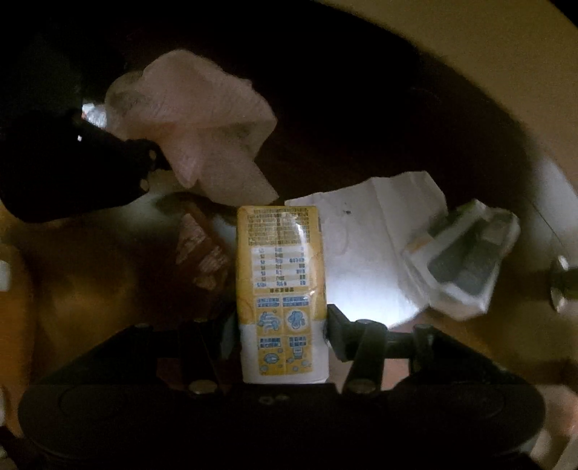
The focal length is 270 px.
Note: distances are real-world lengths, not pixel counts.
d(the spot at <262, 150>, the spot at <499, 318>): 30.9 cm
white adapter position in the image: not visible
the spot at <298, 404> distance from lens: 5.1 cm
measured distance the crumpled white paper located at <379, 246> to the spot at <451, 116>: 19.0 cm
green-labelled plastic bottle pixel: green-labelled plastic bottle not found
